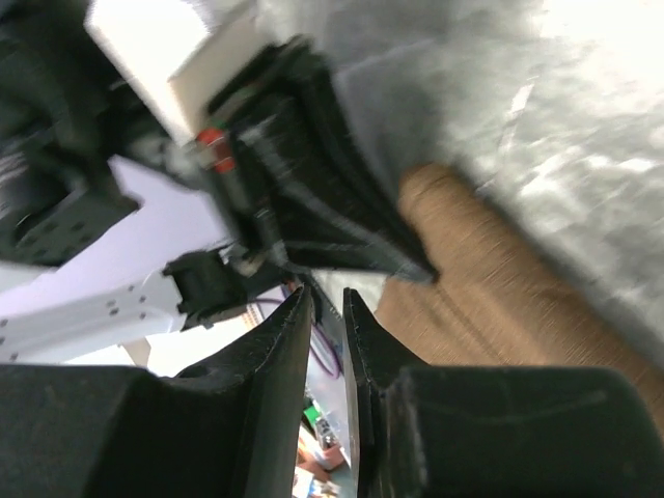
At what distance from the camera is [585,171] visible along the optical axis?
0.412ft

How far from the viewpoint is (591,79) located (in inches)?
4.43

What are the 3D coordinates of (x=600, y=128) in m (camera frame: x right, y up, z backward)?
(0.075, 0.034, -0.116)

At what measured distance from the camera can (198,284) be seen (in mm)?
464

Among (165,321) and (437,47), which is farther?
(165,321)

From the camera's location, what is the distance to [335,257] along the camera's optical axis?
0.731ft

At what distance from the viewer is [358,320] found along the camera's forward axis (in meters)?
0.11

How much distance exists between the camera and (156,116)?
0.19 meters

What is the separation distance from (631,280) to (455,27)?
10.4cm

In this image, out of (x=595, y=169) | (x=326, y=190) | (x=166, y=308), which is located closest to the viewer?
(x=595, y=169)

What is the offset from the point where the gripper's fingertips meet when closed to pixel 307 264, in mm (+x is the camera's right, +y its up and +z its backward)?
(-13, 9, -78)

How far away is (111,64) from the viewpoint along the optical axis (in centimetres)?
17.4

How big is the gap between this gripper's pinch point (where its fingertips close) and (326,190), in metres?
0.05

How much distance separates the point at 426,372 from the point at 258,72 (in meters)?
0.17

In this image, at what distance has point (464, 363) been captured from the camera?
0.21 metres

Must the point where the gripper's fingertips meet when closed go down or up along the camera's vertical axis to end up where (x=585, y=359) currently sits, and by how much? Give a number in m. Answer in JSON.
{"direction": "down", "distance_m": 0.020}

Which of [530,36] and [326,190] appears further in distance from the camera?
[326,190]

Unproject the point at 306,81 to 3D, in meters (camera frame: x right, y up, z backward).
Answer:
(-0.013, 0.066, -0.163)

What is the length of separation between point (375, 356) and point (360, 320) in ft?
0.08

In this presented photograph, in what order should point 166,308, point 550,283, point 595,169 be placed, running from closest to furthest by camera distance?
point 595,169, point 550,283, point 166,308

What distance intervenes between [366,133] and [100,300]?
1.097 feet

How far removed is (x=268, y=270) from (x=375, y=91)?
0.34m

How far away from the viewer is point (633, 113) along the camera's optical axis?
0.351 ft

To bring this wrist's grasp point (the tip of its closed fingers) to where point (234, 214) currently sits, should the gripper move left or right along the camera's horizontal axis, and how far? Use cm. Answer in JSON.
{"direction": "left", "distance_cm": 4.5}

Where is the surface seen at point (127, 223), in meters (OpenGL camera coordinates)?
(-0.374, 0.040, -0.712)

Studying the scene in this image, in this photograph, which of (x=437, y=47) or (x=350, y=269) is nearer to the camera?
(x=437, y=47)

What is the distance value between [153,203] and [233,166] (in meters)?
0.64
